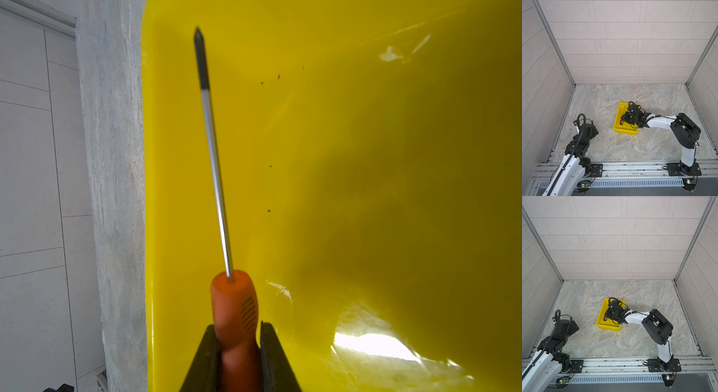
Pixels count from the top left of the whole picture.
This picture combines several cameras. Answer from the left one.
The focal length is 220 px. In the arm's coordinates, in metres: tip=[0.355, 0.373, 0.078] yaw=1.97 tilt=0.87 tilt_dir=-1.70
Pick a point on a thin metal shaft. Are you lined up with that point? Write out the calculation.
Thin metal shaft: at (220, 203)
Spot straight below the gripper: (304, 291)
Gap right in the image ≈ 0.010 m (measured parallel to the ground, though from here the point appears left of the landing spot)
Gap up in the image ≈ 0.053 m
Image right, in the arm's axes = (cos(yaw), sin(yaw)) = (cos(1.97), sin(1.97)) = (-0.389, 0.921)
Image up, in the arm's axes = (-sin(yaw), cos(yaw)) = (-0.921, -0.389)
Move = gap right * image right + gap up * image up = 0.010 * (-0.389, 0.921) + 0.053 * (-0.921, -0.389) = (-0.053, -0.011) m
Goal = tip + move = (0.355, 0.373) + (-0.053, -0.011) = (0.302, 0.362) m
Length of the move = sqrt((-0.053)^2 + (-0.011)^2) = 0.054 m
Lined up (within 0.02 m)? 0.054 >= 0.02, so no
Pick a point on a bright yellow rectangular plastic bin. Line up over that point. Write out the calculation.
Bright yellow rectangular plastic bin: at (380, 170)
Spot straight below the gripper: (304, 291)
Gap right in the image ≈ 0.037 m
Gap up in the image ≈ 0.066 m
Image right, in the arm's axes = (cos(yaw), sin(yaw)) = (cos(1.97), sin(1.97)) = (-0.389, 0.921)
Image up, in the arm's axes = (-sin(yaw), cos(yaw)) = (-0.921, -0.389)
Move = gap right * image right + gap up * image up = 0.037 * (-0.389, 0.921) + 0.066 * (-0.921, -0.389) = (-0.075, 0.008) m
Goal = tip + move = (0.355, 0.373) + (-0.075, 0.008) = (0.280, 0.381) m
Length of the move = sqrt((-0.075)^2 + 0.008^2) = 0.075 m
Lined up to begin with (within 0.02 m)? 0.075 >= 0.02, so no
